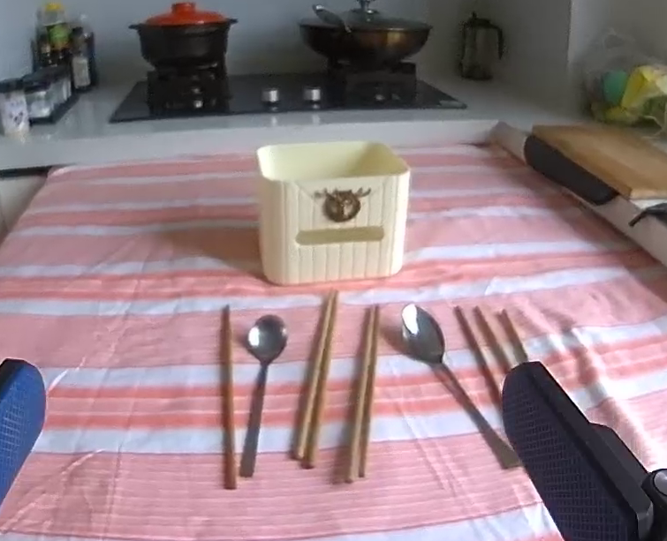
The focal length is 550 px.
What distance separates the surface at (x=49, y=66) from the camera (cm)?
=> 108.5
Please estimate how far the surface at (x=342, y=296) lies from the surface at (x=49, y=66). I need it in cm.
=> 97.2
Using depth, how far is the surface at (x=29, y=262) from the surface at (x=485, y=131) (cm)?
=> 85.7
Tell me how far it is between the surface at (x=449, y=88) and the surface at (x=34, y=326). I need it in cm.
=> 112.4
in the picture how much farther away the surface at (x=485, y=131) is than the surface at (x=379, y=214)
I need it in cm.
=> 46.7
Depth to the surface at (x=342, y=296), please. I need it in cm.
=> 58.3
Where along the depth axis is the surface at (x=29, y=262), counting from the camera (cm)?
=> 60.7
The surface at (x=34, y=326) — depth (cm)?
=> 49.9
